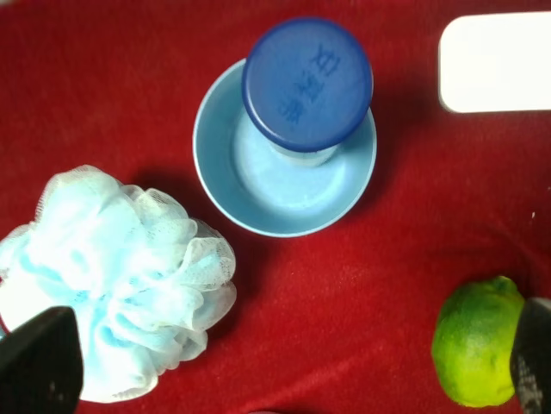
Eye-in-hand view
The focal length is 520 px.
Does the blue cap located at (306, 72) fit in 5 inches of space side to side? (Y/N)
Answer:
Y
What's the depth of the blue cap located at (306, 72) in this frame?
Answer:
19.4 centimeters
